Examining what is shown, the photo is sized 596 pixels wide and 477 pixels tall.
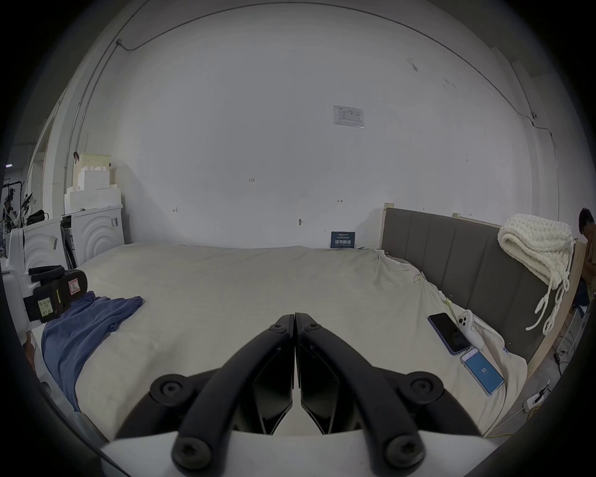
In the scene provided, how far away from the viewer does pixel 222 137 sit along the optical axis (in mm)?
1054

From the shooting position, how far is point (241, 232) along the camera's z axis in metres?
1.207

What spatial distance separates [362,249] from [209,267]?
3.164 ft

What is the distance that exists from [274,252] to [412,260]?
779 millimetres

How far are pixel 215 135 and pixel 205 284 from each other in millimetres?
1047

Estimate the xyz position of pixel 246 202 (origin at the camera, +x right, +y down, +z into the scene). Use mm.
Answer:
(-356, -250, 1165)

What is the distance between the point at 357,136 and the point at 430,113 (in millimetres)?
828

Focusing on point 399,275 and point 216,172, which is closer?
point 399,275

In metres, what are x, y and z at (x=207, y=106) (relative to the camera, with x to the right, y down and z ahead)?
(-0.693, -1.011, 0.983)

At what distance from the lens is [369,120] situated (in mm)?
1042

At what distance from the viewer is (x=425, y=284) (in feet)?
1.871

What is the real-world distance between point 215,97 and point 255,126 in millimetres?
457

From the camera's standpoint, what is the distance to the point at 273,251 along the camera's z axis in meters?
1.075

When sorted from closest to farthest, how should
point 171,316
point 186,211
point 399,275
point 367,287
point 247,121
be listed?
point 171,316 < point 367,287 < point 399,275 < point 247,121 < point 186,211

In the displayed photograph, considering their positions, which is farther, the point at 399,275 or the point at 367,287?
the point at 399,275

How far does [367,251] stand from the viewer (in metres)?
1.084

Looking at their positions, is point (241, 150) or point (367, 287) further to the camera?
point (241, 150)

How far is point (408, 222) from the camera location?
2.699ft

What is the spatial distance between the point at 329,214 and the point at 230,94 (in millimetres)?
1187

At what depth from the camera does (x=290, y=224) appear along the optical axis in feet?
3.954

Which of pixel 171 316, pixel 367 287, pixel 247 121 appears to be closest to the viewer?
pixel 171 316

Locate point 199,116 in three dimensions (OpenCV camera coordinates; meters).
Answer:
(-0.755, -0.936, 0.999)

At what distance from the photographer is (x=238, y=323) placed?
43.3 centimetres
